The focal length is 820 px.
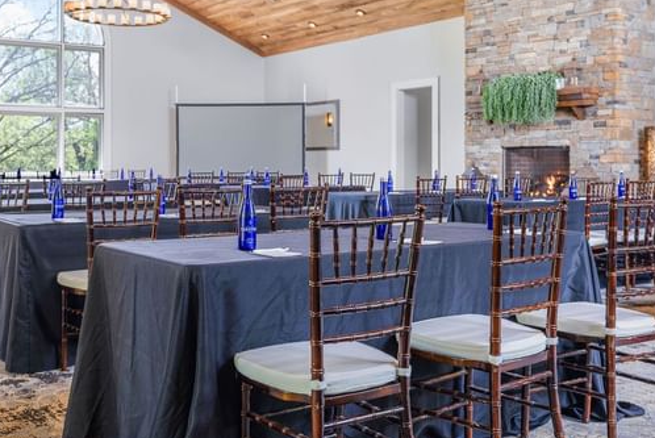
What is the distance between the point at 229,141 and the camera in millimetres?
14701

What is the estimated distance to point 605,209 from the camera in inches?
257

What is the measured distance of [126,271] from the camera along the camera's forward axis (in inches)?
109

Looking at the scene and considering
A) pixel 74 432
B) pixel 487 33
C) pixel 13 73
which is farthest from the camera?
pixel 13 73

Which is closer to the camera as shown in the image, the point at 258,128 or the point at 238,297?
the point at 238,297

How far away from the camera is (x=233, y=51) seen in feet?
51.5

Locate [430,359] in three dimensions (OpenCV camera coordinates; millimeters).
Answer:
(338, 459, 2751)

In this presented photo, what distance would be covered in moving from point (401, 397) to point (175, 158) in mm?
13141

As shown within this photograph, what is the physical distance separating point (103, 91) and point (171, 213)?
975 centimetres

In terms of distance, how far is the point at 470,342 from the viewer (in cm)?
262

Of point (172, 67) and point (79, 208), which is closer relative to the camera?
point (79, 208)

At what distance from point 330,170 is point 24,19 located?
5859 mm

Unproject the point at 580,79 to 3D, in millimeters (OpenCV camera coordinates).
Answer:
(2838, -1568, 9226)

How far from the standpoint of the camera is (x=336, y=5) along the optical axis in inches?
498

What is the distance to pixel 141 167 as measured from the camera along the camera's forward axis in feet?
48.6

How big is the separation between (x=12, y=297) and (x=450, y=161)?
882 centimetres

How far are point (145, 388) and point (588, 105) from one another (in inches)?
299

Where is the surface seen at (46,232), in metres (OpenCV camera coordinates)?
(-1.39, 0.06, 4.03)

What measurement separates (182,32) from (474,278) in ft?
41.8

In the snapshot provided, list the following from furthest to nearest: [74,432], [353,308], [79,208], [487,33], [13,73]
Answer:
[13,73] > [487,33] > [79,208] > [74,432] > [353,308]

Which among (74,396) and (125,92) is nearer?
(74,396)

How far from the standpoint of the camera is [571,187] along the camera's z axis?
6655 mm

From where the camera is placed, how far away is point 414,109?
1379 centimetres
